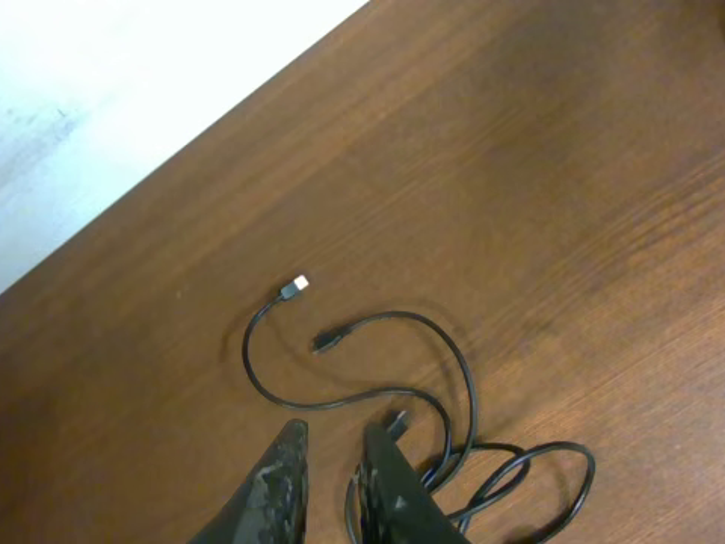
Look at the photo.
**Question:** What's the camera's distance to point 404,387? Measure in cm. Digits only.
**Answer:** 45.5

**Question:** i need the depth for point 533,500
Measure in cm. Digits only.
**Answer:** 40.3

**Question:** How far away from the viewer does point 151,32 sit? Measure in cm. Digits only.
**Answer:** 47.4

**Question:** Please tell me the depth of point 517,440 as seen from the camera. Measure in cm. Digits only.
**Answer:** 41.8

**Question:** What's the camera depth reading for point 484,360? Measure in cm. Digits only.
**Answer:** 44.2

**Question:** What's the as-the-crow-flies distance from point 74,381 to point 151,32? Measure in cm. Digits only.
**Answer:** 40.1

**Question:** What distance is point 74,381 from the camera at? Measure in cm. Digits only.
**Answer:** 56.5

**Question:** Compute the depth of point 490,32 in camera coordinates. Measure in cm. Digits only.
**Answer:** 52.7

